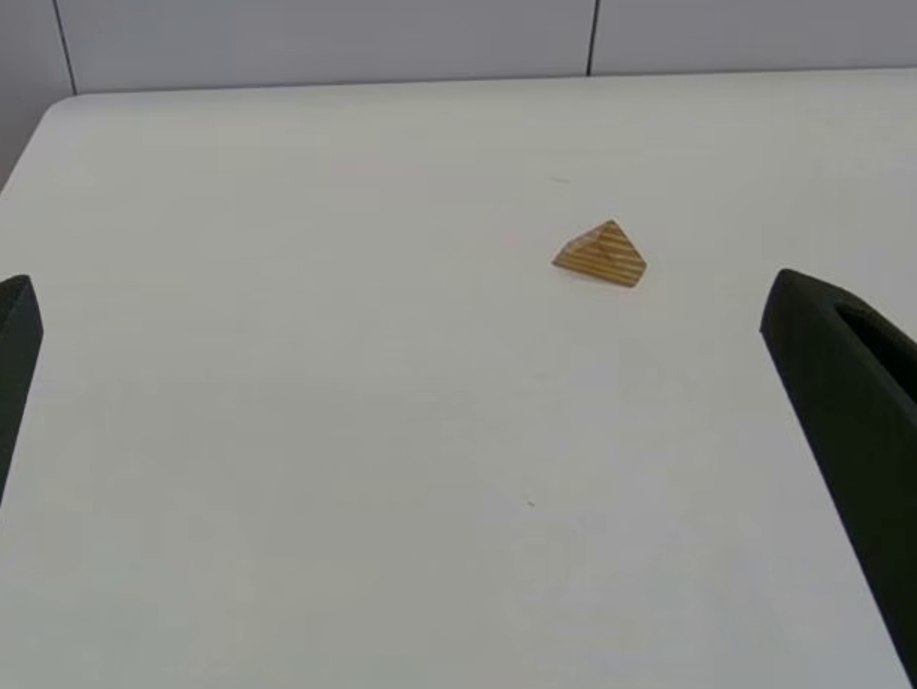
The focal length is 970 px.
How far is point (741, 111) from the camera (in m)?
0.680
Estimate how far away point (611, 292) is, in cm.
52.7
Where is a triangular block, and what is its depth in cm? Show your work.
Location: (601, 254)
Edges: (573, 240), (645, 260)
Size in the image = √((645 − 573)² + (260 − 240)²) = 75 px
True size ≈ 4.2 cm
Depth = focal length × true size / size in the image = 970 × 4.2 / 75 = 54.3 cm
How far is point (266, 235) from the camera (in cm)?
57.7
